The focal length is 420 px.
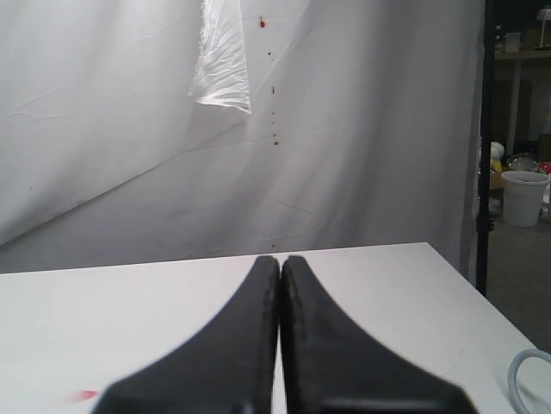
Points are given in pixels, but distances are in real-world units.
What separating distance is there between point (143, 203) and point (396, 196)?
55.6cm

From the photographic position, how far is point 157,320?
51.8 cm

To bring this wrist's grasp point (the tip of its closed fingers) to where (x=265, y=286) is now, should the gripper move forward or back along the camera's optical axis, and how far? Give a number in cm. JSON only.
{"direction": "back", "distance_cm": 2.4}

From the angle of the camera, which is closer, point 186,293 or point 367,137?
point 186,293

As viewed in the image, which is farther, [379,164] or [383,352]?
[379,164]

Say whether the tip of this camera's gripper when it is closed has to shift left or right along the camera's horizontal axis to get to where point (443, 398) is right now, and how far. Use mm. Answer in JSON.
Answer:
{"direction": "right", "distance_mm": 19}

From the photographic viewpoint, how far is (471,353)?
44.5 cm

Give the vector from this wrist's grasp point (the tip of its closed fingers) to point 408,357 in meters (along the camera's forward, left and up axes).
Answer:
(0.321, -0.137, -0.140)

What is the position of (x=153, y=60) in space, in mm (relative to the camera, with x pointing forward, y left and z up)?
(823, 232, 246)

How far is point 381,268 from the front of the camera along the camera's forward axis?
2.043ft

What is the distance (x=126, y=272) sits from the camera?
63.7 centimetres

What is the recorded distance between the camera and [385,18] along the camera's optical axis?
86.4 cm

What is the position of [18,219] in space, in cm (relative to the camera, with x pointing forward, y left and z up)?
(85.9, 51.3, -6.2)

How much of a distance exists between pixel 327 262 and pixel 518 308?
130.3 cm

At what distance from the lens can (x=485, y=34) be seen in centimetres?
88.3

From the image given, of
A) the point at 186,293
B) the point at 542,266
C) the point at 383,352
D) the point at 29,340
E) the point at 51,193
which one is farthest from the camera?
the point at 542,266

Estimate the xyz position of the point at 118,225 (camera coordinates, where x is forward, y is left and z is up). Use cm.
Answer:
(89.3, 32.7, -7.7)

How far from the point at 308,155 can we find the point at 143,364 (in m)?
0.572

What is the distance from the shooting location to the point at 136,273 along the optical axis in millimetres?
631

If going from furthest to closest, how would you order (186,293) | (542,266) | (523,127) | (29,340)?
1. (523,127)
2. (542,266)
3. (186,293)
4. (29,340)

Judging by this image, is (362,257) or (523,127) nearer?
(362,257)

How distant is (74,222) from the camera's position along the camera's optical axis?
88.0 centimetres

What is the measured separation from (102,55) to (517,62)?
2.879m

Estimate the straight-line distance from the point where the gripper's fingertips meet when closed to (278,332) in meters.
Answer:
0.013

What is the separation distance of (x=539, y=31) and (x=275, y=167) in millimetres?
2814

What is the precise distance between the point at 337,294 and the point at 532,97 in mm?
2979

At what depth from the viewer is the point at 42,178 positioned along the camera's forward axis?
0.848m
